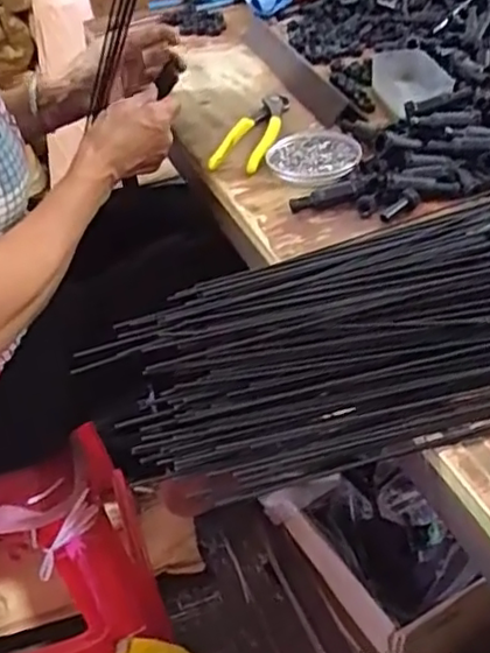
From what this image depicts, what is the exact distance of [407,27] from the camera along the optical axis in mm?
898

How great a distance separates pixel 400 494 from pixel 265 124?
0.562 m

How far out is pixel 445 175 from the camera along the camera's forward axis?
2.064ft

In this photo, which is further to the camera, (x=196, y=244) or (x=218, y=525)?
(x=218, y=525)

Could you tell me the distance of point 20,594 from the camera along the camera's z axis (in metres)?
1.135

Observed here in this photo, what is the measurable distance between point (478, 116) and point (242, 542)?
768 mm

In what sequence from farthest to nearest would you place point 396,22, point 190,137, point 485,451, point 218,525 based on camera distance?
point 218,525
point 396,22
point 190,137
point 485,451

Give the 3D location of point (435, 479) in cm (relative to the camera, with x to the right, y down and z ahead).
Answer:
(11.6, 9.3, 42.6)

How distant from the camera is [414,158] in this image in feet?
2.127

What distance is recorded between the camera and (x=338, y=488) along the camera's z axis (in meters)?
1.030

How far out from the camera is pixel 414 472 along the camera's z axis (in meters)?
0.442

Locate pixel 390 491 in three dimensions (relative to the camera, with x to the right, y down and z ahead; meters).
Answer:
(0.212, 0.241, 1.024)

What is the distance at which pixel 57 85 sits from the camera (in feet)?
2.660

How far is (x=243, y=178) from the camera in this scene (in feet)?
2.249

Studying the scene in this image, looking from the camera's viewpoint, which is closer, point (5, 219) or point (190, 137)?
point (5, 219)

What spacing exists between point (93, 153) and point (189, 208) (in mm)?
187

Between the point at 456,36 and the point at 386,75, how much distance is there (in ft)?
0.310

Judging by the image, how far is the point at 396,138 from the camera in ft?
2.178

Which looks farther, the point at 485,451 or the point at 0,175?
the point at 0,175

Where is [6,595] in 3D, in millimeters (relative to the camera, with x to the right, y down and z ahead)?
(-386, 435, 1139)

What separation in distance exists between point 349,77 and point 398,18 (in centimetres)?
16.3

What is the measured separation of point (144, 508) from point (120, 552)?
125 mm

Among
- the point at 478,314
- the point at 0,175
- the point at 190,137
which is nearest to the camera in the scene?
the point at 478,314
